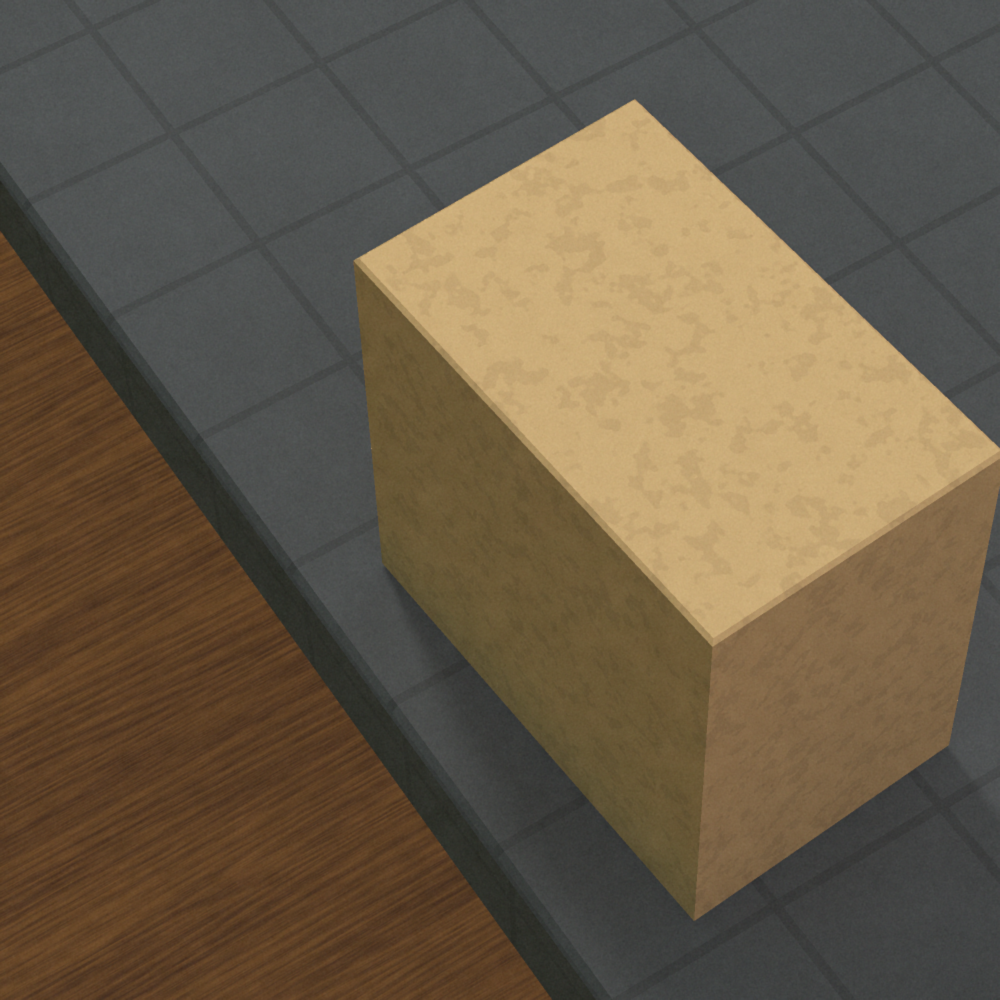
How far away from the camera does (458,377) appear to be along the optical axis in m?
0.514

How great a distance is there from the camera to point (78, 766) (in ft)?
5.045

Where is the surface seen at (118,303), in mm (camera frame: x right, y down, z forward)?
(-81, -42, 645)

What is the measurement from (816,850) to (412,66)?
21.5 cm

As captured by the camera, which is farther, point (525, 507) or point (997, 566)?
point (997, 566)

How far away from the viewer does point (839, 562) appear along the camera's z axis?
0.489 m

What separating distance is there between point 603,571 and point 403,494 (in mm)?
77

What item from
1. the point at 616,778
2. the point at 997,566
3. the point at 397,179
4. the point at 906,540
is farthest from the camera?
the point at 397,179

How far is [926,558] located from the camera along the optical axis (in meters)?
0.510

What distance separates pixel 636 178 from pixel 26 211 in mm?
180

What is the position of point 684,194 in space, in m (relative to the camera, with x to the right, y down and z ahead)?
(0.032, -0.054, 0.533)

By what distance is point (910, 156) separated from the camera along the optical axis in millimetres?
664

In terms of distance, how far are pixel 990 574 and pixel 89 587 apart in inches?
41.24

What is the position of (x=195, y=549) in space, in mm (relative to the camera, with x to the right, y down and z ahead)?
(-162, 26, 1613)

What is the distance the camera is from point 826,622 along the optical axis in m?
0.502

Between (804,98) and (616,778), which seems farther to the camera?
(804,98)

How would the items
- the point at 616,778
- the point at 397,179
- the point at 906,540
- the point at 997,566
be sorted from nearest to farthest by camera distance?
1. the point at 906,540
2. the point at 616,778
3. the point at 997,566
4. the point at 397,179

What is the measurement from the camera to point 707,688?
0.492 meters

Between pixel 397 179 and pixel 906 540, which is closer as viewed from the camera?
pixel 906 540

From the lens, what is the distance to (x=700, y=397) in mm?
508

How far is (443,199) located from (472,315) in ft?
0.477

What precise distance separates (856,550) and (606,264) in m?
0.072

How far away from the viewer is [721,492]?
0.496 metres
